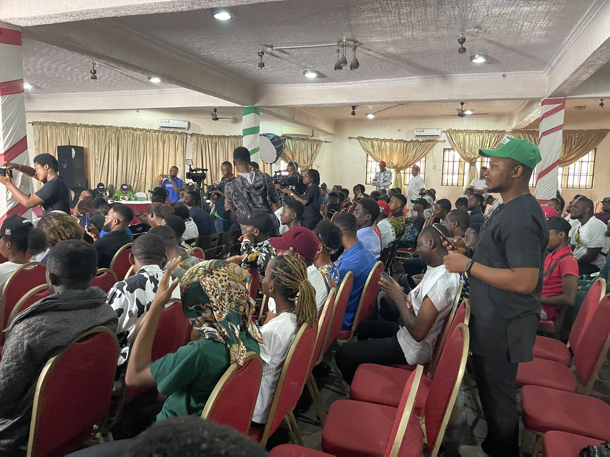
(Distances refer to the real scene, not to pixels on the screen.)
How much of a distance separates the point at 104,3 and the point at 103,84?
5479mm

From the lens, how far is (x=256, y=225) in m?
2.92

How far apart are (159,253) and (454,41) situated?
4650 millimetres

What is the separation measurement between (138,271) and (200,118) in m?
10.7

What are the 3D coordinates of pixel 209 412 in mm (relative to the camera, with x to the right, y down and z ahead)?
(-243, 469, 1062)

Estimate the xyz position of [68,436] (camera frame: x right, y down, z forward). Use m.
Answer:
(-0.79, 0.69, 1.39)

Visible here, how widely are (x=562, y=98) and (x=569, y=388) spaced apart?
6.02 metres

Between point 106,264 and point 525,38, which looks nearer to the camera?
point 106,264

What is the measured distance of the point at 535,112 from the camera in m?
8.70

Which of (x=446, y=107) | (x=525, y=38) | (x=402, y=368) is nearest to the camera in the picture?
(x=402, y=368)

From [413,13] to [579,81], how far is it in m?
2.77

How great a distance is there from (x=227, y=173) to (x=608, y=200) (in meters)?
5.37

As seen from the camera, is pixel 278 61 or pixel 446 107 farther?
pixel 446 107

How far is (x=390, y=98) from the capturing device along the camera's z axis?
719 cm

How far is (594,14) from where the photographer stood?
4090 mm

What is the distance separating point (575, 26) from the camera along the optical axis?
4.49m

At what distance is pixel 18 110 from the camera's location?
375 cm

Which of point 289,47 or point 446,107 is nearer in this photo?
point 289,47

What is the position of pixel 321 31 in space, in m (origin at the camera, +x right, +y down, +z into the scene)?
(0.19, -2.29, 4.84)

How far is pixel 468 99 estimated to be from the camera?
22.3 ft

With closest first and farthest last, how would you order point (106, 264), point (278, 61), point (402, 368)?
point (402, 368) → point (106, 264) → point (278, 61)

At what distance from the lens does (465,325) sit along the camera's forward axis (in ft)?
4.53

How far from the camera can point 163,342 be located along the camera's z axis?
71.7 inches
